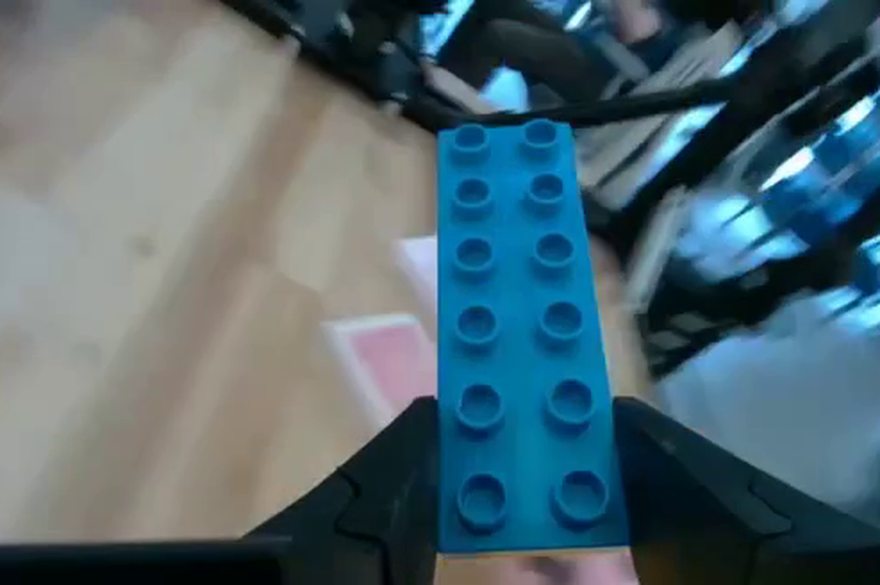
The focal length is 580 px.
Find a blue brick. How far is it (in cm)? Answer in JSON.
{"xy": [531, 469], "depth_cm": 9.8}
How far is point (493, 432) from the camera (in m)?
0.101
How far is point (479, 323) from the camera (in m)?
0.111
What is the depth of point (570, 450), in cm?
9.9
